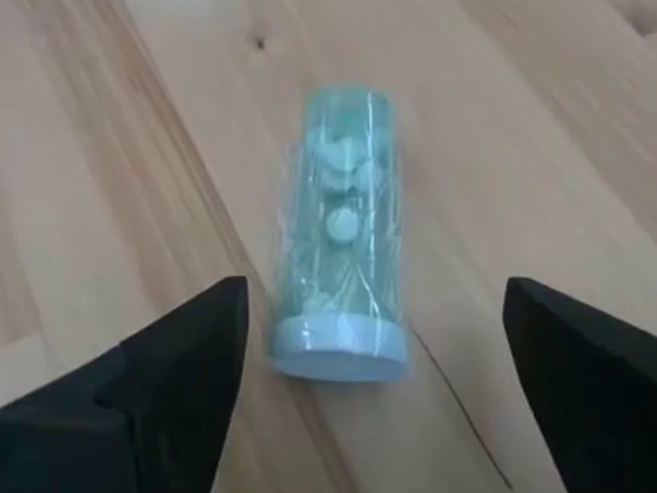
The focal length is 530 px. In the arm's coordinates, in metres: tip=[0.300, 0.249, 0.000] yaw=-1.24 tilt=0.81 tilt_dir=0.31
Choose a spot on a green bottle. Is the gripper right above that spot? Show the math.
Green bottle: at (340, 227)
Going straight down, the gripper lands at: (390, 293)
Gap right in the image ≈ -0.011 m
Gap up in the image ≈ 0.011 m
Image right, in the arm's axes = (cos(yaw), sin(yaw)) = (cos(-1.24), sin(-1.24)) = (0.325, -0.946)
Image up, in the arm's axes = (-sin(yaw), cos(yaw)) = (0.946, 0.325)
Move = gap right × image right + gap up × image up = -0.011 × (0.325, -0.946) + 0.011 × (0.946, 0.325) = (0.007, 0.014) m
Target = tip + move = (0.300, 0.249) + (0.007, 0.014) = (0.307, 0.263) m
Distance to move = √(0.007² + 0.014²) = 0.016 m
Lined up (within 0.02 m)? 0.016 < 0.02, so yes
